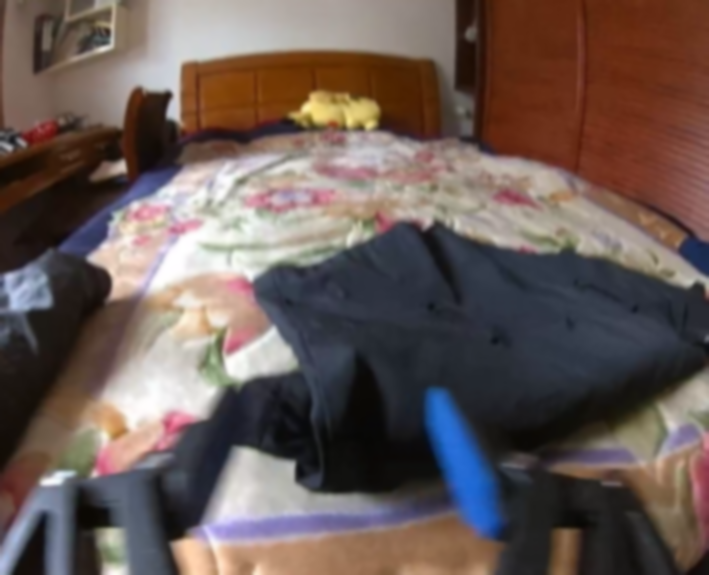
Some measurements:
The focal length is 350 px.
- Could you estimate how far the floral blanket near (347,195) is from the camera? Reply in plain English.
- 0.75 metres.
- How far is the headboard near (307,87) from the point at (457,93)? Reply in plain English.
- The distance is about 0.95 metres.
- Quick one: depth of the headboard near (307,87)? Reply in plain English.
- The depth is 1.67 metres.
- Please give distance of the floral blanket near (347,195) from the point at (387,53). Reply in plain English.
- About 1.56 metres.
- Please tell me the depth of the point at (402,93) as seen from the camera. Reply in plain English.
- Close to 1.80 metres.
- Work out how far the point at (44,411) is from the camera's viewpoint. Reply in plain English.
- Depth: 0.19 metres.
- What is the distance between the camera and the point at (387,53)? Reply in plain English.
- Approximately 1.74 metres.
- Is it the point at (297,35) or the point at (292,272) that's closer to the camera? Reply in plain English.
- The point at (292,272) is nearer.
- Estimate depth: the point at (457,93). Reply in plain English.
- The depth is 1.93 metres.
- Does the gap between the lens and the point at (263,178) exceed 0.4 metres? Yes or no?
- yes
